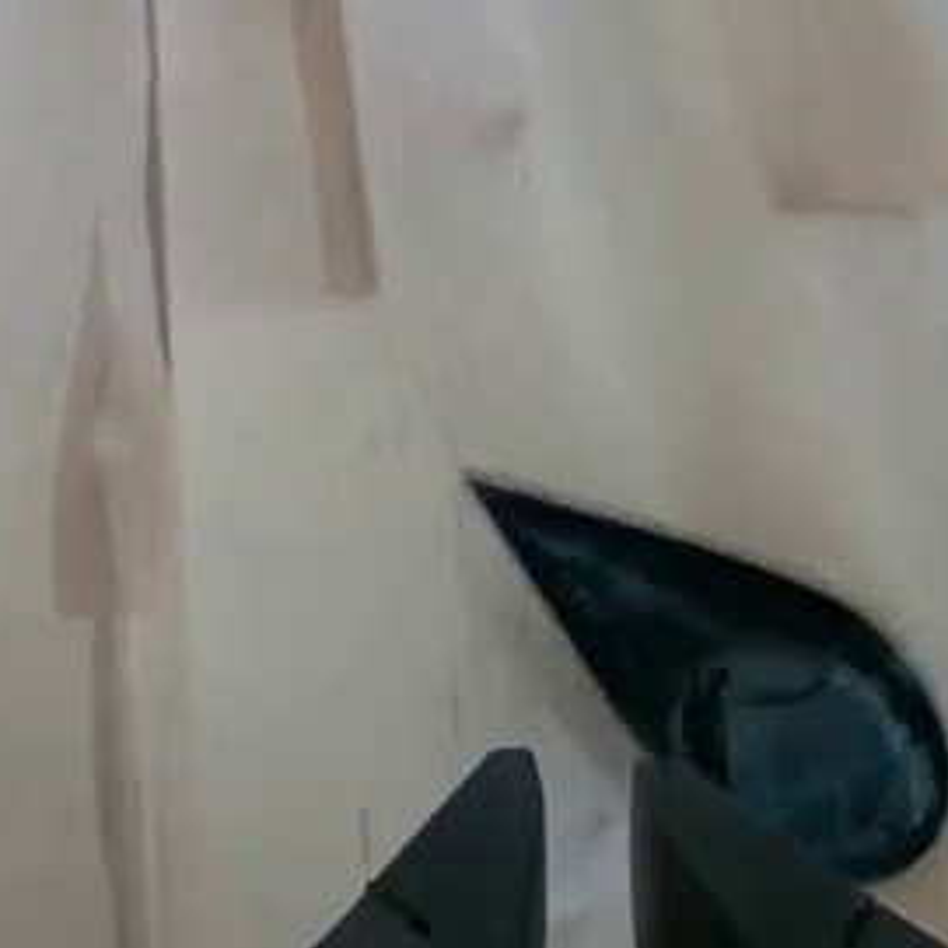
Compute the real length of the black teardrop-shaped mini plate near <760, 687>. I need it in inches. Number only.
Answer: 3.8
